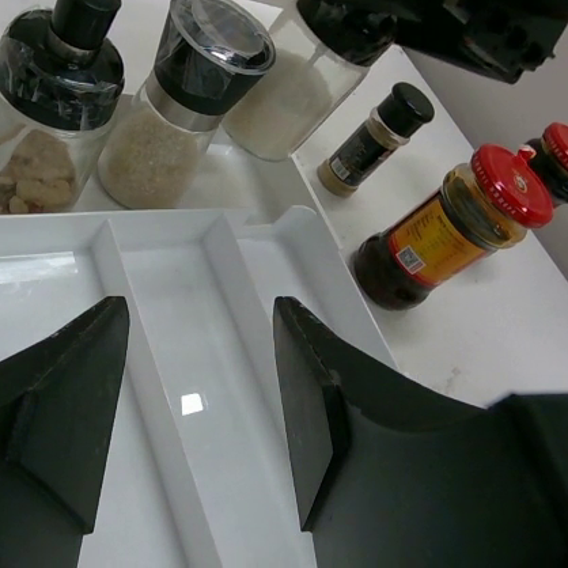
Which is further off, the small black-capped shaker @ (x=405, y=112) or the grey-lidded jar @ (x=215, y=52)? The small black-capped shaker.
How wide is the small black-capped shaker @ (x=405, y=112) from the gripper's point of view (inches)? Approx. 1.3in.
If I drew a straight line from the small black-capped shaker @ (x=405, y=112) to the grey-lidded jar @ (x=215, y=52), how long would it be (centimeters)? Approx. 21.0cm.
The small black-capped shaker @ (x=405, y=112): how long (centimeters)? Approx. 10.9cm.
